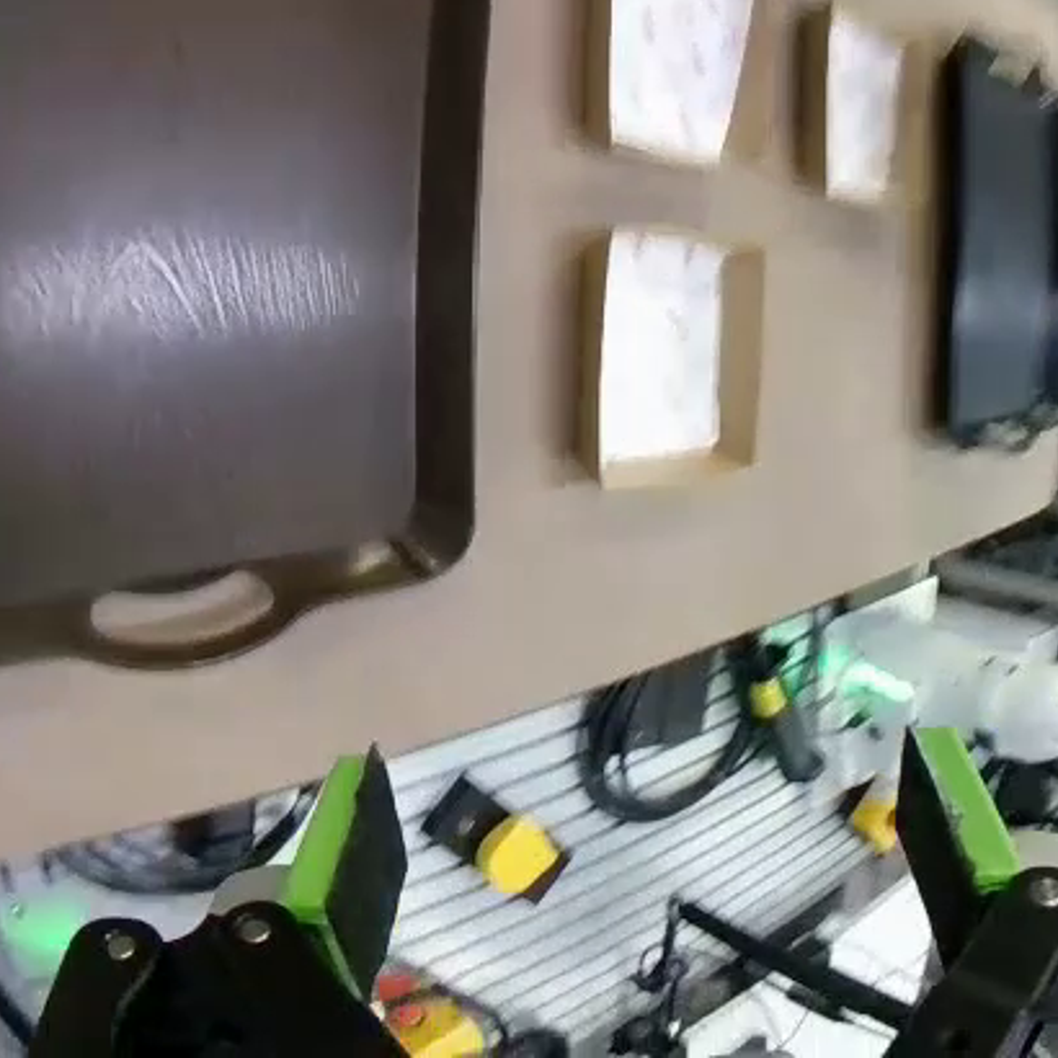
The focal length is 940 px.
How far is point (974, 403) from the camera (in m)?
0.839
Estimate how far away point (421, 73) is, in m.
0.412
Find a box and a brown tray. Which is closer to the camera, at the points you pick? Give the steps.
Box: at (669, 298), depth ≈ 55.9 cm
Brown tray: at (176, 52), depth ≈ 32.4 cm
Depths: 32.4 < 55.9
Closer: brown tray
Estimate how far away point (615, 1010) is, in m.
0.839
